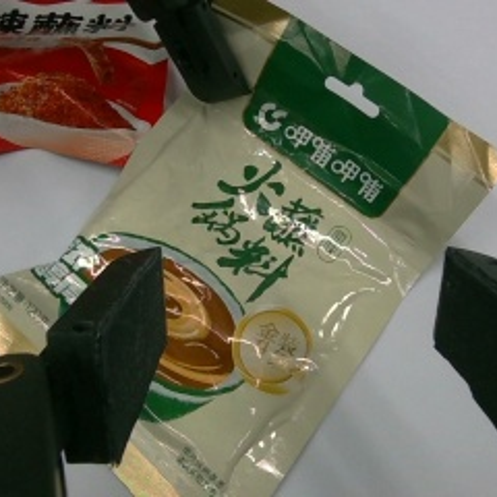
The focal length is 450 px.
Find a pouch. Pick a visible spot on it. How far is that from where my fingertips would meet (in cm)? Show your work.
Where the fingertips would meet: pixel (299, 274), depth ≈ 11.2 cm
Pouch: pixel (272, 239), depth ≈ 17.8 cm
Ahead = object depth − fingertip depth = 17.8 − 11.2 = 6.6 cm
Right of the fingertips ≈ -0.6 cm
Down from the fingertips ≈ -1.0 cm
Straight-line distance = √(ahead² + right² + down²) = √(6.6² + (-0.6)² + (-1.0)²) = 6.7 cm
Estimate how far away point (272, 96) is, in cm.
19.4
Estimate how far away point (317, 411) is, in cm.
15.3
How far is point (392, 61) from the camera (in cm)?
25.3
